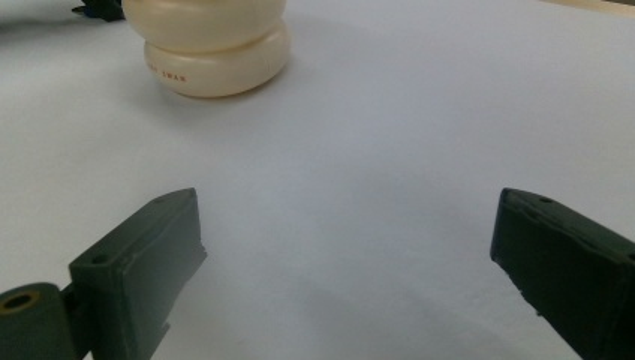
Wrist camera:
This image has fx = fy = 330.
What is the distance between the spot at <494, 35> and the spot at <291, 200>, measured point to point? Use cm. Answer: 23.4
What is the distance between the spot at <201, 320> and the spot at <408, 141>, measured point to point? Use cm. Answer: 13.7
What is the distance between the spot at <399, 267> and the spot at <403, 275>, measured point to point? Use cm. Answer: 0.4
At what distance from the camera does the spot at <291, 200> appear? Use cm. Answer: 16.0
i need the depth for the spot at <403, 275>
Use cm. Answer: 13.2
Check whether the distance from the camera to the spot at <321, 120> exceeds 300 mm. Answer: nope
